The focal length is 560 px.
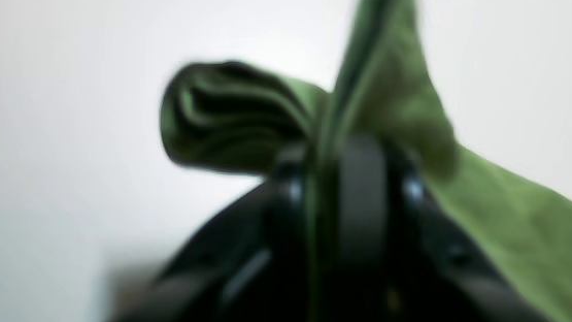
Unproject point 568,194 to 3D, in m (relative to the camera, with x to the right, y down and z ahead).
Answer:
(0.146, 0.017, 0.277)

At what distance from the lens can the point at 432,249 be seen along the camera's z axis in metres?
0.088

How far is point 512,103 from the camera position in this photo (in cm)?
29.7

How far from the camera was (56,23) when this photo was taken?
0.270 m

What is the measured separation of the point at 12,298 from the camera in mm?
214

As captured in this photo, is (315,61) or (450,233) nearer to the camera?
(450,233)

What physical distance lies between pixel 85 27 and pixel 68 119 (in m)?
0.049

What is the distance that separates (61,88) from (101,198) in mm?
55

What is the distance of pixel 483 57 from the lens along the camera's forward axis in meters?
0.307

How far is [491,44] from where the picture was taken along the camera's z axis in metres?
0.313

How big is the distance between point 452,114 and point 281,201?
20.9cm

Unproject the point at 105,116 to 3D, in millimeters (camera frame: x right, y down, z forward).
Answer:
(-77, -19, 253)

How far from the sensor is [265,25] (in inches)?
11.44

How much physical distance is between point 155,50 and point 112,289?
114 millimetres

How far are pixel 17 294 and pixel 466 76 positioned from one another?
0.235 metres

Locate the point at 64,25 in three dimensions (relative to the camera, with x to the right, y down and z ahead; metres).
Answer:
(-0.100, -0.061, 0.270)

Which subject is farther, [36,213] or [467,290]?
[36,213]

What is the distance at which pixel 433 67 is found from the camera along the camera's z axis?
0.298 metres

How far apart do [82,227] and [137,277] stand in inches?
1.18

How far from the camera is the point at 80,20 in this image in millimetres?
273
